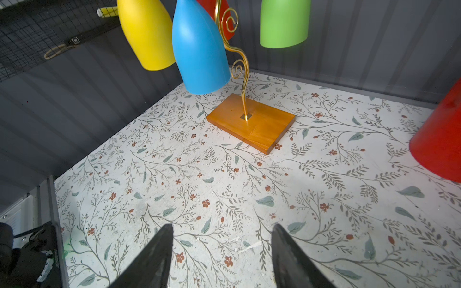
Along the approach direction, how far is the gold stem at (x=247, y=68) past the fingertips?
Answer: Approx. 32.0 centimeters
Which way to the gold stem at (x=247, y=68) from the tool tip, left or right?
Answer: Right
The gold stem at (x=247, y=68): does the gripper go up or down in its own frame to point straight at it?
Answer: Up
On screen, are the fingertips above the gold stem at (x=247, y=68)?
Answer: No
